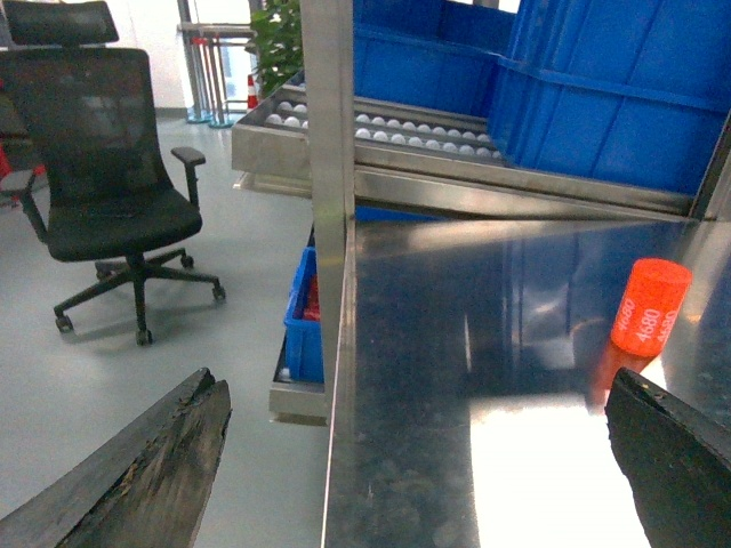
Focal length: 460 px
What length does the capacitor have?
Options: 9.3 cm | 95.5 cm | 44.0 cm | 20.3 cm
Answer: 9.3 cm
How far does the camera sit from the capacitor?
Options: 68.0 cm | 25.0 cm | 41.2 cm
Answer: 41.2 cm
